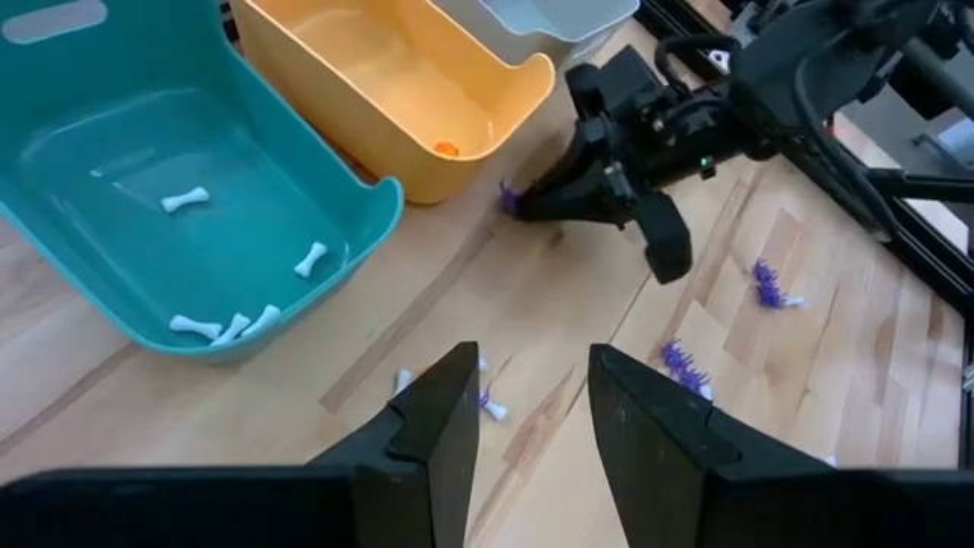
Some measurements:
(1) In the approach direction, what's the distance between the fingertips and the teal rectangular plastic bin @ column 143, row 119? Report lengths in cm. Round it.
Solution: 22 centimetres
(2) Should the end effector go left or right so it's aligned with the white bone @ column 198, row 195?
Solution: left
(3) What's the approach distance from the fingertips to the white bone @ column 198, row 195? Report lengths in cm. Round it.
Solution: 20 centimetres
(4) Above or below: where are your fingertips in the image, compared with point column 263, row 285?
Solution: below
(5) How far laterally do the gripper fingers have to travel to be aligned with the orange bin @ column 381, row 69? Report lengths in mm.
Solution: 100 millimetres to the left
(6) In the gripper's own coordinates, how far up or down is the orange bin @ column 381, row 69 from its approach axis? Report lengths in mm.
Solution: 79 millimetres up
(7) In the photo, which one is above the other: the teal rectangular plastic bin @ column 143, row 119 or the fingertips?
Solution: the teal rectangular plastic bin @ column 143, row 119
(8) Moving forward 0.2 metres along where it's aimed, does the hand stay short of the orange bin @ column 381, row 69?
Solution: yes
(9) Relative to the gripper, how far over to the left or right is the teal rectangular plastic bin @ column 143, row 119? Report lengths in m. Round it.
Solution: 0.23 metres to the left
